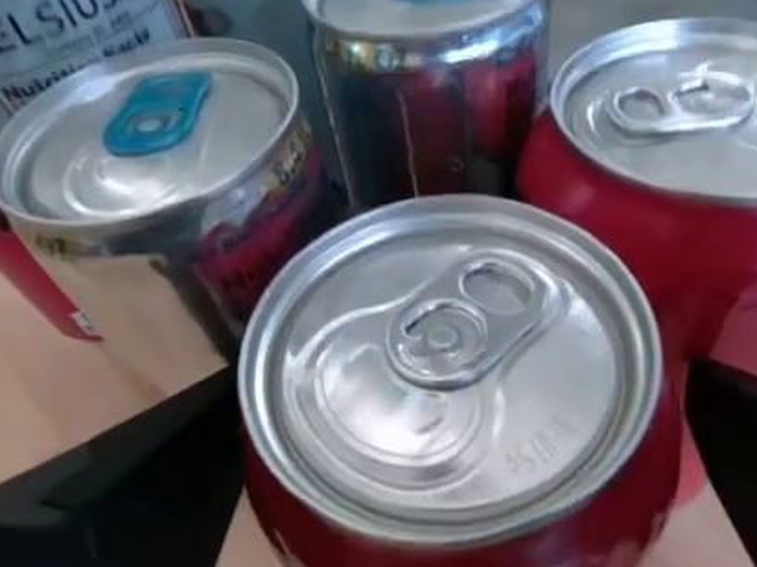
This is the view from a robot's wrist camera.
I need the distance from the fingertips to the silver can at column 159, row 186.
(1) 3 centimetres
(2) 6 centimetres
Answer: 2
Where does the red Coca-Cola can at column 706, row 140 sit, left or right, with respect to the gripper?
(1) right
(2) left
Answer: 1
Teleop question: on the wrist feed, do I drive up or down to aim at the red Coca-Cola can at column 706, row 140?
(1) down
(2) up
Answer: 2
